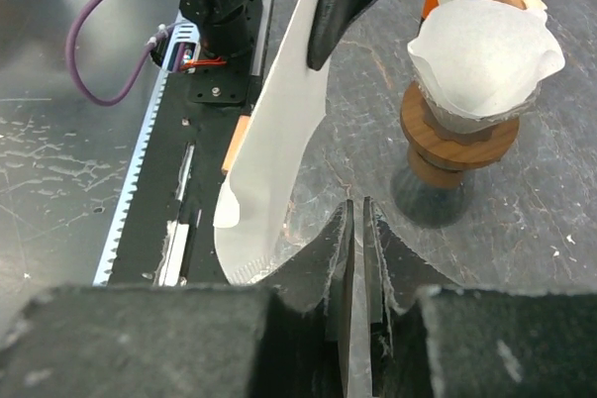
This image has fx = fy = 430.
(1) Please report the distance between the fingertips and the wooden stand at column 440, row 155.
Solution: 19.9cm
